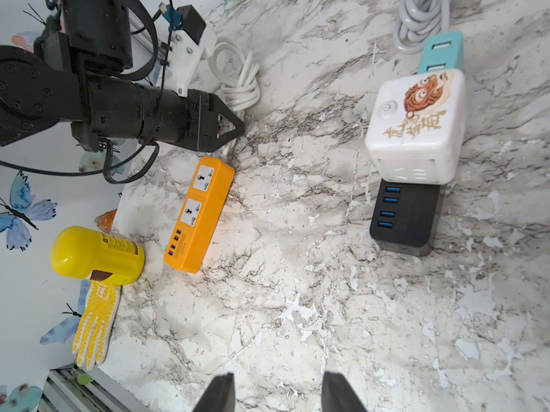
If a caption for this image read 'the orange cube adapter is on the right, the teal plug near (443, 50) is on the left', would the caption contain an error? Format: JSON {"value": "yes"}
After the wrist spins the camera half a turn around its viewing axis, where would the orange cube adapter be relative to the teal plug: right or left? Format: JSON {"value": "right"}
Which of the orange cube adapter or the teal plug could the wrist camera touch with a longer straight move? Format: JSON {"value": "the orange cube adapter"}
